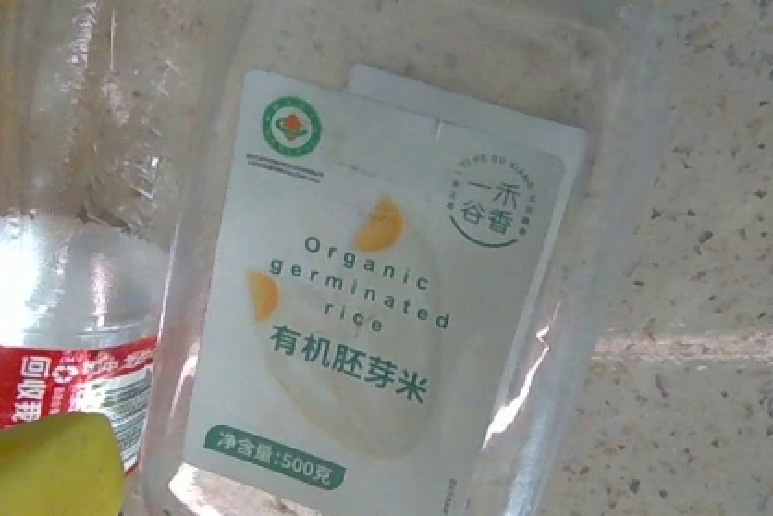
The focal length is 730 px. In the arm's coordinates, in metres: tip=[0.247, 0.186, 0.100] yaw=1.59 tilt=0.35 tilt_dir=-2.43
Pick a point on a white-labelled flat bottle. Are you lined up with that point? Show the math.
White-labelled flat bottle: pixel (398, 285)
Going straight down, the gripper lands at: (526, 325)
Gap right in the image ~ -0.024 m
Gap up in the image ~ 0.007 m
Image right, in the arm's axes = (cos(yaw), sin(yaw)) = (cos(1.59), sin(1.59)) = (-0.019, 1.000)
Image up, in the arm's axes = (-sin(yaw), cos(yaw)) = (-1.000, -0.019)
Move = gap right * image right + gap up * image up = -0.024 * (-0.019, 1.000) + 0.007 * (-1.000, -0.019) = (-0.007, -0.024) m
Goal = tip + move = (0.247, 0.186) + (-0.007, -0.024) = (0.240, 0.162) m
Distance to move = sqrt((-0.007)**2 + (-0.024)**2) = 0.025 m
Lined up (within 0.02 m)? 0.025 >= 0.02, so no
